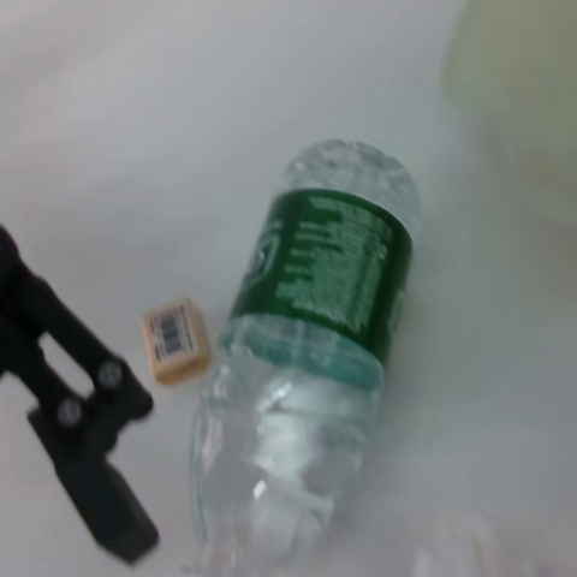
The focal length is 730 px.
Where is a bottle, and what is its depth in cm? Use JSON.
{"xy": [284, 420], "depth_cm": 22.6}
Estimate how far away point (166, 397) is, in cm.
30.1
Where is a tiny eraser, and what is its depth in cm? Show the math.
Pixel: (174, 331)
Opposite edges: (167, 304), (185, 379)
Size in the image = √((185 - 167)² + (379 - 304)²) = 77 px
Real size ≈ 3.3 cm
Depth = focal length · real size / size in the image = 730 · 3.3 / 77 = 31.3 cm
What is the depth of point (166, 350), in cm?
29.7
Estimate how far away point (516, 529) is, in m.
0.246
